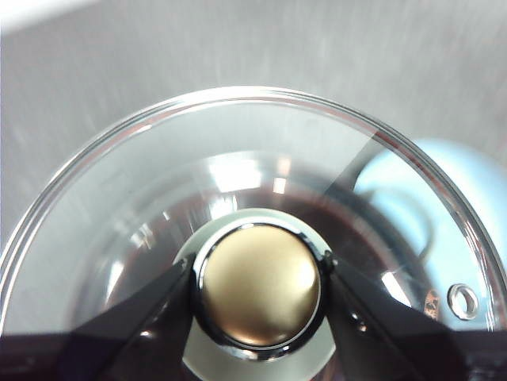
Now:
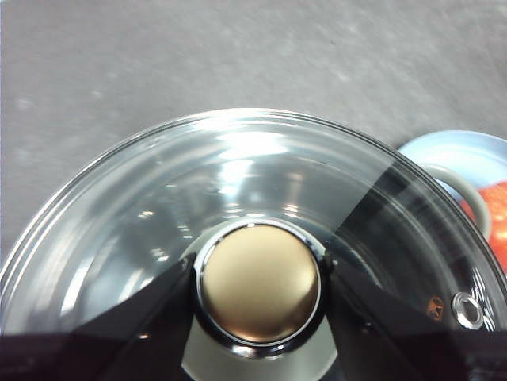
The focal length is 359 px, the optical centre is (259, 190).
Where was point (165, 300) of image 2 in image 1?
on the gripper
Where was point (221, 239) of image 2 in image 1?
moved
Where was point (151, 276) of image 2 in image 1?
hidden
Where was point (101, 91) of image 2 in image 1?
[95, 122]
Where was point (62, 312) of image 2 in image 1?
hidden
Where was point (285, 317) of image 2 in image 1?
moved
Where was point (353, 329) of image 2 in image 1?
on the gripper
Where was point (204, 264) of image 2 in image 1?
moved
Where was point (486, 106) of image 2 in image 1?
[445, 121]
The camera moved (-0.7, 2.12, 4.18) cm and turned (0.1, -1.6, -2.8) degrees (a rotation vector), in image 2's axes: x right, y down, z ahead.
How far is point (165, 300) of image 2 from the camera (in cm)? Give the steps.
In image 1: it moves with the camera, so can't triangulate
Depth by eye ~ 9.4 cm
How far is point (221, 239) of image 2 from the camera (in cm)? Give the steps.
In image 1: it moved, so can't triangulate
Depth by eye ~ 11.3 cm
